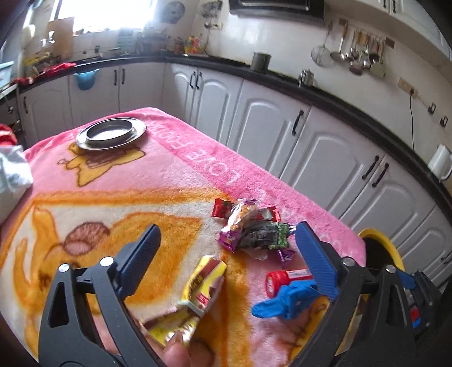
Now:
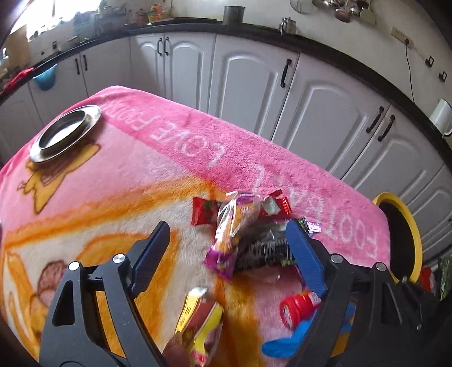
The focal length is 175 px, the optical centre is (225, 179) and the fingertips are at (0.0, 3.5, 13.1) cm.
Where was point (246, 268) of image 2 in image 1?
[245, 246]
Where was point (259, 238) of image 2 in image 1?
[256, 228]
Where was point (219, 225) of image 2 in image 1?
[230, 216]
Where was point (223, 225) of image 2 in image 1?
[234, 216]
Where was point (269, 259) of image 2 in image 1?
[261, 242]
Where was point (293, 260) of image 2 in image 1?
[277, 245]
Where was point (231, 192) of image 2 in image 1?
[241, 199]
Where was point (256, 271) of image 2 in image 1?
[251, 250]
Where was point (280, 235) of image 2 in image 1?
[269, 227]
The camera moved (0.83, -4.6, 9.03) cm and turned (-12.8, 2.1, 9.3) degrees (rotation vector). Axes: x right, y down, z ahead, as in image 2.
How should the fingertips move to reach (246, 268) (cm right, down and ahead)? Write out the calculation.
In image 1: (245, 246)
Lens distortion: large, but it mostly cancels out here
With the camera's turn undone = (245, 246) rotated by (12.8, -2.1, -9.3) degrees = (244, 201)
Disparity in y = 201 - 268 = -67 px
Pixels from centre = 201 - 179 = 22 px
Depth = (focal length × move down - pixels from centre × move ahead) / disparity = (175 × (-4.6) - 22 × 9.03) / (-67) = (-805 - 198.66) / (-67) = -1003.66 / (-67) = 15.0 cm
Right of the camera ≈ 2.0 cm
Down from the camera ≈ 8.5 cm
From the fingertips = (right, down, depth) - fingertips = (2.0, 8.5, 15.0) - (0.0, 3.5, 13.1) = (2.0, 5.0, 1.9) cm
If I closed now, would that point be between the fingertips? no
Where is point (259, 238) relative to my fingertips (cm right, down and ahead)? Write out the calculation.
In image 1: (256, 228)
Lens distortion: small
With the camera's turn undone = (256, 228) rotated by (12.8, -2.1, -9.3) degrees = (253, 183)
Disparity in y = 183 - 238 = -55 px
Pixels from centre = 183 - 179 = 4 px
Depth = (focal length × move down - pixels from centre × move ahead) / disparity = (175 × (-4.6) - 4 × 9.03) / (-55) = (-805 - 36.12) / (-55) = -841.12 / (-55) = 15.3 cm
Right of the camera ≈ 3.1 cm
Down from the camera ≈ 5.4 cm
From the fingertips = (right, down, depth) - fingertips = (3.1, 5.4, 15.3) - (0.0, 3.5, 13.1) = (3.1, 1.9, 2.2) cm
If I closed now, would that point be between the fingertips? no
